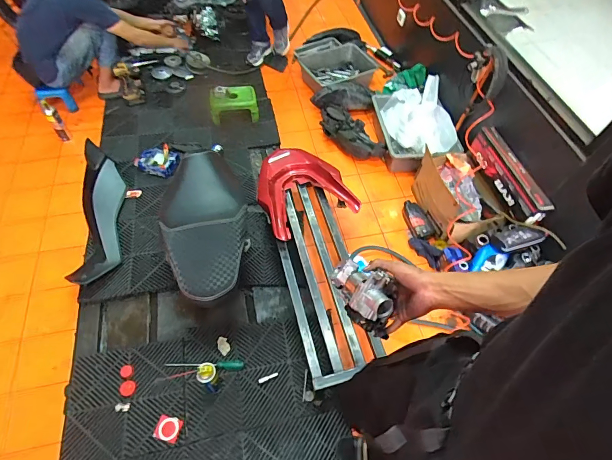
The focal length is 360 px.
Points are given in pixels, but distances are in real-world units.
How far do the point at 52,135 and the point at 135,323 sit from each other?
1.330 m

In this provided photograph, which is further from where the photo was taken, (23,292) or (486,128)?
(486,128)

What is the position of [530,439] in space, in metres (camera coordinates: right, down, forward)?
(0.150, 0.139, 0.238)

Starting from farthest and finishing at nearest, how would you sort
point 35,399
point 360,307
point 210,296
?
point 35,399, point 210,296, point 360,307

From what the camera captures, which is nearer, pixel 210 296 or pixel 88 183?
pixel 210 296

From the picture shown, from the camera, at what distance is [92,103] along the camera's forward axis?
2.327 metres

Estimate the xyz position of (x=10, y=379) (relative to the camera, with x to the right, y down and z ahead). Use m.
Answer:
(-1.133, 0.572, 1.399)

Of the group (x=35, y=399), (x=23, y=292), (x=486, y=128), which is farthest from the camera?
(x=486, y=128)

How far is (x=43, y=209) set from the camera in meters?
1.910

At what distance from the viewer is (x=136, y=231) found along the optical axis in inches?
69.27

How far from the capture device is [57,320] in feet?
4.885

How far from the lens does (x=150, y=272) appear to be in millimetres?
1626

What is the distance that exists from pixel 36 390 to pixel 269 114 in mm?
1842

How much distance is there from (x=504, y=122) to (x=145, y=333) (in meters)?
1.895

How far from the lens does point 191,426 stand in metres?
1.323

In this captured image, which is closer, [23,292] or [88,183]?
[23,292]

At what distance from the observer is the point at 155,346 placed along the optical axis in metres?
1.449

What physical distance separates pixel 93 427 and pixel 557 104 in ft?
7.436

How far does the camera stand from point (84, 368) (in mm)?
1428

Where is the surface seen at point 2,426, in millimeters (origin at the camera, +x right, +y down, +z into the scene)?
(-1093, 707, 1315)

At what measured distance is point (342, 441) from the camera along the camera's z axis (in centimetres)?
131.3

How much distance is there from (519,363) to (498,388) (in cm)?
4.0

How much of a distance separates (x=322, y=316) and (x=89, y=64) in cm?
217.0
